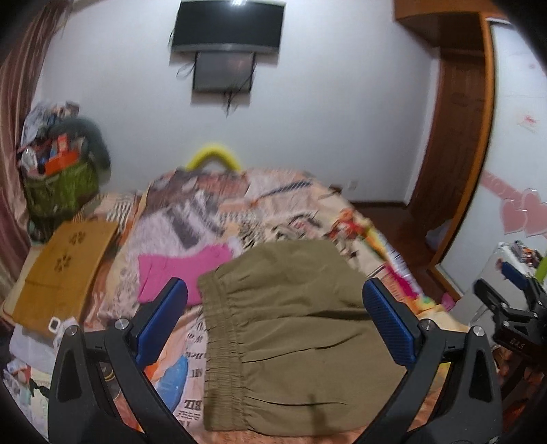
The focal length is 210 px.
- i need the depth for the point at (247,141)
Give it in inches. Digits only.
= 58.5
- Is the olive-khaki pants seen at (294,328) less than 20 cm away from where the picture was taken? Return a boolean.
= false
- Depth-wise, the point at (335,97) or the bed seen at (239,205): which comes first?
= bed seen at (239,205)
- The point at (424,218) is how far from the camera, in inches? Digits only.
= 75.0
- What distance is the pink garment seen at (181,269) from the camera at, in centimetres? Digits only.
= 48.9
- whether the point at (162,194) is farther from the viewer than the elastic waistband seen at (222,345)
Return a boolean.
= true
